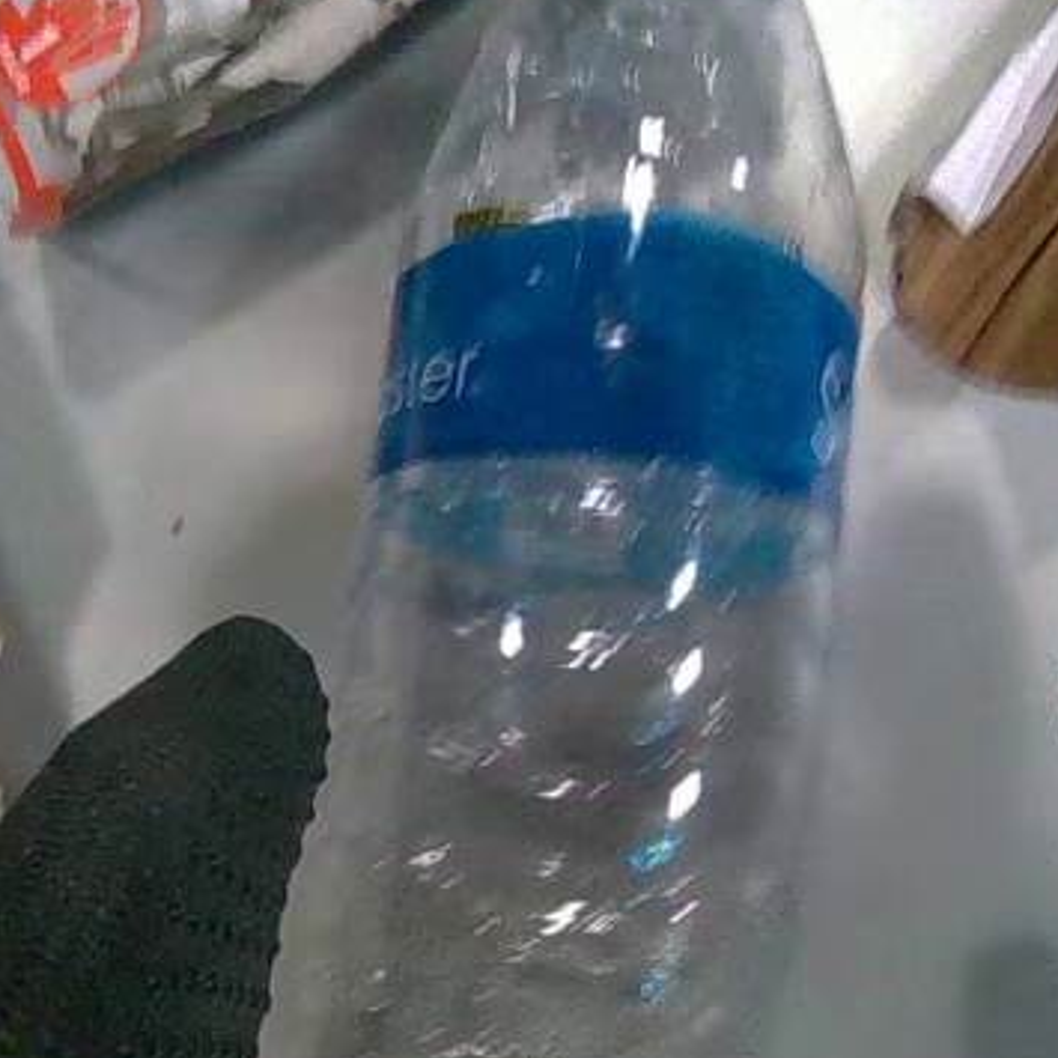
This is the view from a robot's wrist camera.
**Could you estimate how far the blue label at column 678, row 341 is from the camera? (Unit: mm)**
118 millimeters

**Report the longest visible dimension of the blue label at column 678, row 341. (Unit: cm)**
5.0 centimeters

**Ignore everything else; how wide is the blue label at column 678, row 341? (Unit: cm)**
2.4 centimeters

